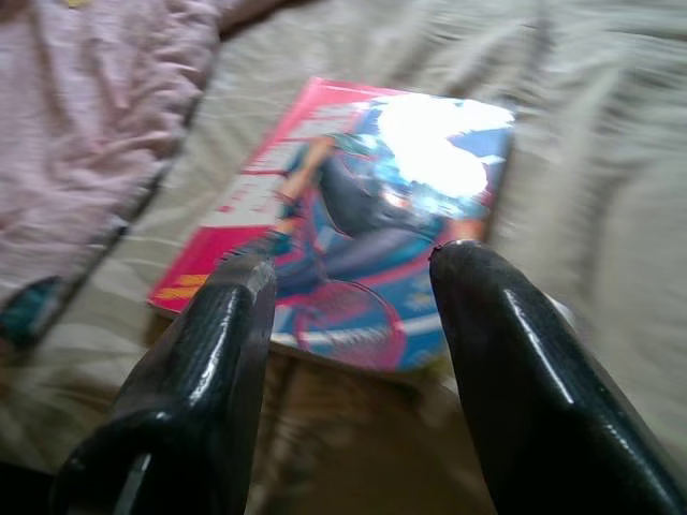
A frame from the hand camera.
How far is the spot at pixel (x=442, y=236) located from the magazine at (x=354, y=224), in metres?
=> around 0.04 m
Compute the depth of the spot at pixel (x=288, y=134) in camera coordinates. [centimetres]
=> around 23 cm
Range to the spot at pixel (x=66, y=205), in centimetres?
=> around 20 cm
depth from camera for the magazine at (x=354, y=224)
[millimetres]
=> around 186 mm
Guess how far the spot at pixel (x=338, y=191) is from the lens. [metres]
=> around 0.20 m
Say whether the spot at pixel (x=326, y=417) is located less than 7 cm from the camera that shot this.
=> no
